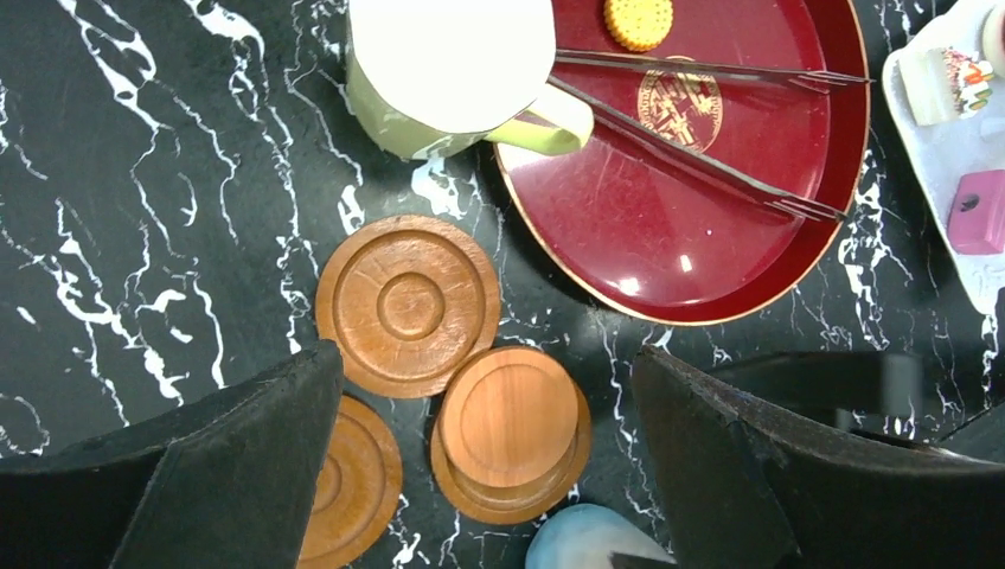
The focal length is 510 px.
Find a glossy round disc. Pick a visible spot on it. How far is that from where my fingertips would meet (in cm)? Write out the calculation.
Where the fingertips would meet: pixel (485, 350), depth ≈ 14.9 cm
Glossy round disc: pixel (409, 287), depth ≈ 30.7 cm
Ahead = object depth − fingertip depth = 30.7 − 14.9 = 15.8 cm
Right of the fingertips ≈ -4.8 cm
Down from the fingertips ≈ -1.9 cm
Total distance = √(ahead² + right² + down²) = √(15.8² + (-4.8)² + (-1.9)²) = 16.6 cm
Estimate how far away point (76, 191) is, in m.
0.26
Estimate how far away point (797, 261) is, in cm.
37.9
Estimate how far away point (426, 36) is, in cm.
19.4
